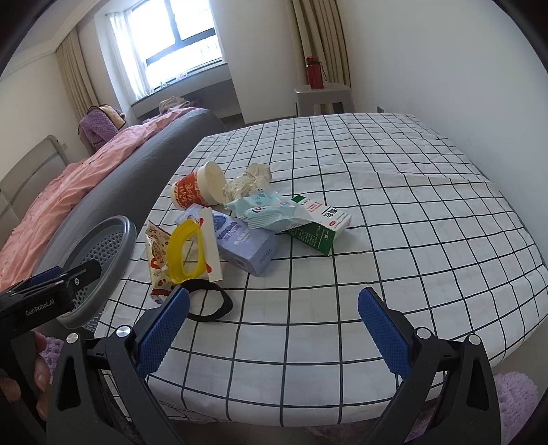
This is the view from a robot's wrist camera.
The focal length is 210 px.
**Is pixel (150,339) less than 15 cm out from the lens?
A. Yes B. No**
A.

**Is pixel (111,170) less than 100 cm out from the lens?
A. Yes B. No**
A.

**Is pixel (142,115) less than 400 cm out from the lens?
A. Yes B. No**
A.

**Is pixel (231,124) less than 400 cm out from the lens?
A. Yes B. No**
A.

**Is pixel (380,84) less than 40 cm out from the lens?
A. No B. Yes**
A.

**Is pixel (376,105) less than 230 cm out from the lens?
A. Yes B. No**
A.

